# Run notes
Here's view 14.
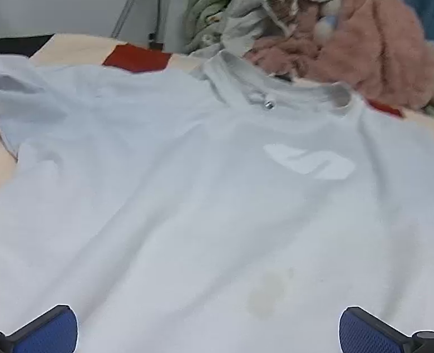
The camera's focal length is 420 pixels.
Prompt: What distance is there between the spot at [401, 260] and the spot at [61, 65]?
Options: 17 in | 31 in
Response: 17 in

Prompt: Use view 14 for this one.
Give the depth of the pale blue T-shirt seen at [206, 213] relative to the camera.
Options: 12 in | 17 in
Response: 12 in

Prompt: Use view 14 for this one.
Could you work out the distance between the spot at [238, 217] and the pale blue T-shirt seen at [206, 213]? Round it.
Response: 1 in.

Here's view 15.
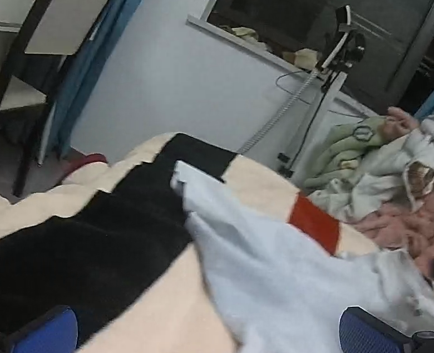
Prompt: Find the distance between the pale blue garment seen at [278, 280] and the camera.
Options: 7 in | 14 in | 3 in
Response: 14 in

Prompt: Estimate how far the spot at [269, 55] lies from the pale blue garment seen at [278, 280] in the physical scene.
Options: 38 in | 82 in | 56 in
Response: 56 in

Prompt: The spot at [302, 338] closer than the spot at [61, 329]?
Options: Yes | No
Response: No

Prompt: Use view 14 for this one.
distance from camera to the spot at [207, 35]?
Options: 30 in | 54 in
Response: 54 in

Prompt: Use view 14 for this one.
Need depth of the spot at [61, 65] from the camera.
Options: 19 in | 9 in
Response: 19 in

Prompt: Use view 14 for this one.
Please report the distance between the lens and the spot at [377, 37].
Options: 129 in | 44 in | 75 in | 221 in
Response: 44 in

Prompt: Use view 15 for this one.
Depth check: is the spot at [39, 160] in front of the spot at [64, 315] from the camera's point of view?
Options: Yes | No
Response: No

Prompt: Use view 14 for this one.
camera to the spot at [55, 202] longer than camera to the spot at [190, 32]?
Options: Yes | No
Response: No

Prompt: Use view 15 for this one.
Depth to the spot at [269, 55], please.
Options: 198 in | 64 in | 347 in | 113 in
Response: 64 in

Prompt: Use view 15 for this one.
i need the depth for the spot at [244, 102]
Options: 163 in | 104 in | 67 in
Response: 67 in

